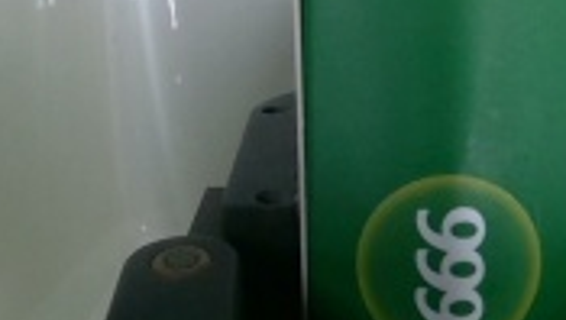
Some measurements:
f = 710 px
nearer the camera? the spot at pixel (24, 244) or the spot at pixel (422, 221)
spot at pixel (422, 221)
Does the spot at pixel (344, 302) sit beyond the 5 cm mark from the camera?
yes
How far does the camera sit from the spot at pixel (496, 276) (centimetres)?
6.7
